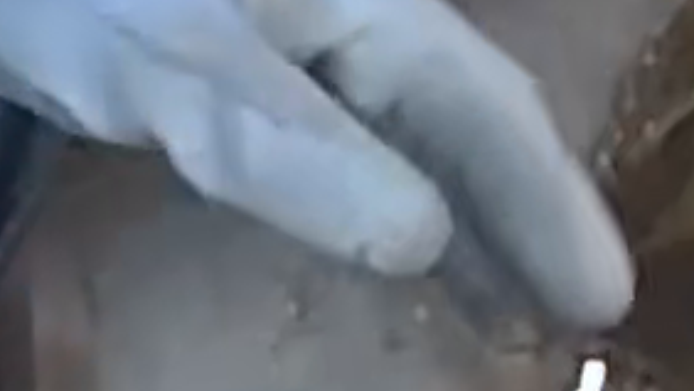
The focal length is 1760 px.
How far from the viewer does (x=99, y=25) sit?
0.282m

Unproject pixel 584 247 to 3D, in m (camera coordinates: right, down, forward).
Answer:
(0.042, 0.009, 0.309)

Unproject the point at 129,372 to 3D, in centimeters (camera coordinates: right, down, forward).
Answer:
(-9.0, 7.3, 73.0)

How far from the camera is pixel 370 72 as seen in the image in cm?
30.0

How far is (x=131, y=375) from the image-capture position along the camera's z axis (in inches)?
28.72

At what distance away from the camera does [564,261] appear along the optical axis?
31.0cm

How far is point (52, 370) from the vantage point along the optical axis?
73.4 centimetres

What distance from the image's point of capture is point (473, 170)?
30.6cm

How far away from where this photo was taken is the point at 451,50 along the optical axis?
0.301m

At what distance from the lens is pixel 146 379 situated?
2.392 feet

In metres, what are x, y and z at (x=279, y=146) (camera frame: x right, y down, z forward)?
(-0.011, -0.008, 0.278)

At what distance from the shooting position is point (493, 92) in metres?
0.303
